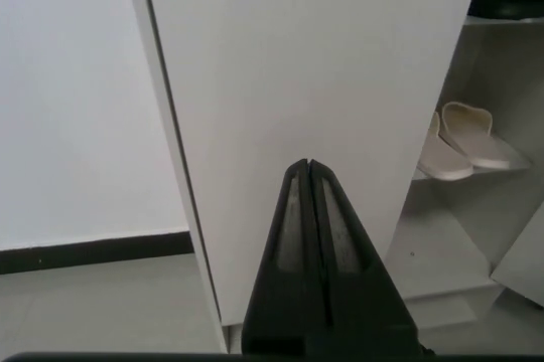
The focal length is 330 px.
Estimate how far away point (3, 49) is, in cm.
50.0
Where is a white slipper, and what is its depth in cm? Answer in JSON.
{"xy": [467, 121], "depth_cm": 56.7}
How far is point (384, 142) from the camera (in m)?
0.379
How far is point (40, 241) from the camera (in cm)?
72.6
